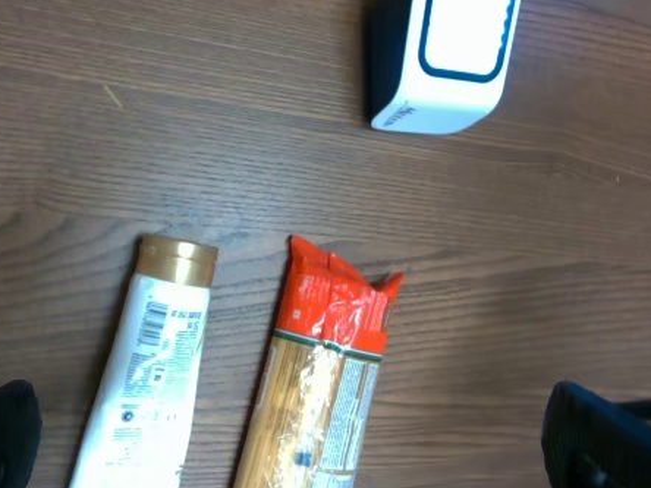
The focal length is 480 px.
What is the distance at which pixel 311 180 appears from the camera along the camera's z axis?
36.6cm

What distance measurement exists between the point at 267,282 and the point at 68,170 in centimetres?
15.5

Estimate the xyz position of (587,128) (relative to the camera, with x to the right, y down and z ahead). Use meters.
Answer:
(0.259, -0.115, 0.492)

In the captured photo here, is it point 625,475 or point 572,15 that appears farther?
point 572,15

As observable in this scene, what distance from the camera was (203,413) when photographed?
324mm

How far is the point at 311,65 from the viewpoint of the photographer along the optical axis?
0.37 meters

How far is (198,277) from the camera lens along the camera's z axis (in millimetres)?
291

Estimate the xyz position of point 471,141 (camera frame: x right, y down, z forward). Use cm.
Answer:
(12.8, -9.1, 43.1)

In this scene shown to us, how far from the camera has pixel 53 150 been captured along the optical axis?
29.2cm

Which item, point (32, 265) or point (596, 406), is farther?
point (32, 265)

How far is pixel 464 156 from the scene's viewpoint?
428 mm

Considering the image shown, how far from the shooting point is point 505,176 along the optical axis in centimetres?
44.5

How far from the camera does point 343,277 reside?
343mm

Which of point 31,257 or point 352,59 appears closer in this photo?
point 31,257

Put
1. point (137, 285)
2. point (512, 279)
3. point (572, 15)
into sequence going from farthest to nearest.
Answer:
1. point (572, 15)
2. point (512, 279)
3. point (137, 285)

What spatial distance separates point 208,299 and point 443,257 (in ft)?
0.68

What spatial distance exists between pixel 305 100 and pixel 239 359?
0.661 ft

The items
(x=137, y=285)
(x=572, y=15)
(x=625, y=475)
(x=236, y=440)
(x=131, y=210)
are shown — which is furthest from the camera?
(x=572, y=15)

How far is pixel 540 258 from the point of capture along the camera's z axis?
45.8cm

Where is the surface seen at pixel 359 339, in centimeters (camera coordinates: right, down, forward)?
(2.3, 6.6, 33.4)

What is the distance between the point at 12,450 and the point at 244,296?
0.848 ft

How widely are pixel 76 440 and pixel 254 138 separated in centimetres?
23.7

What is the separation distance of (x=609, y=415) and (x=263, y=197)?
29.2cm
